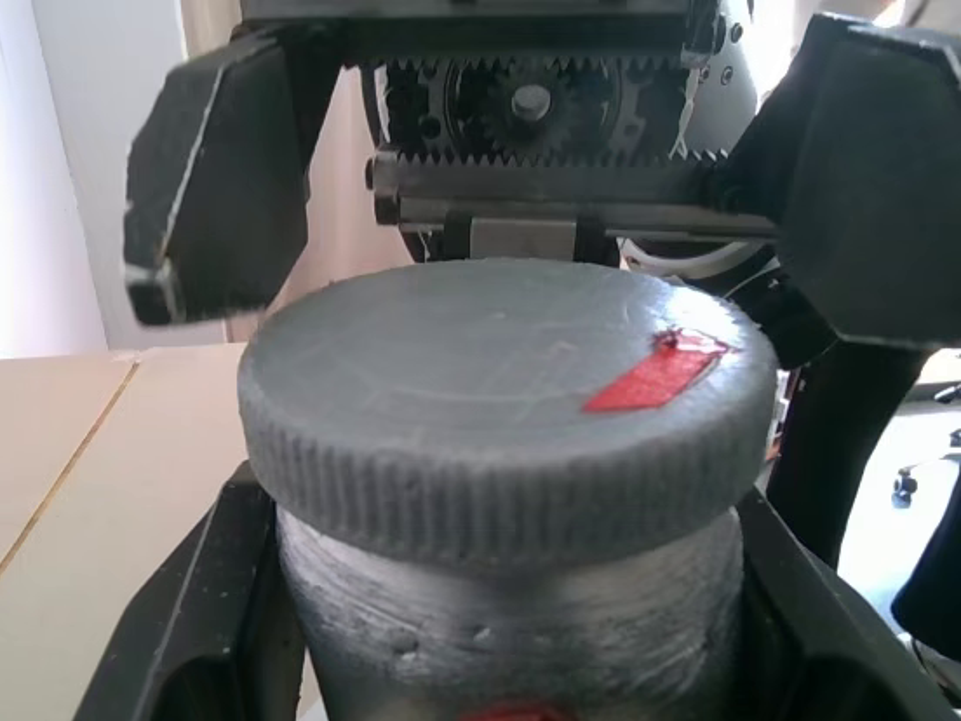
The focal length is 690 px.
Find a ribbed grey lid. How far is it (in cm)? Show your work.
Location: (413, 396)
Opposite edges: (242, 413), (772, 413)
Size in the image = 772 - 242 = 530 px
Actual size ≈ 4.5 cm
Depth = focal length * actual size / size in the image = 690 * 4.5 / 530 = 5.9 cm
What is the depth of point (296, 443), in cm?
5.6
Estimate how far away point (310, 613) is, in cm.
6.7
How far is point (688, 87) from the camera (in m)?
0.099
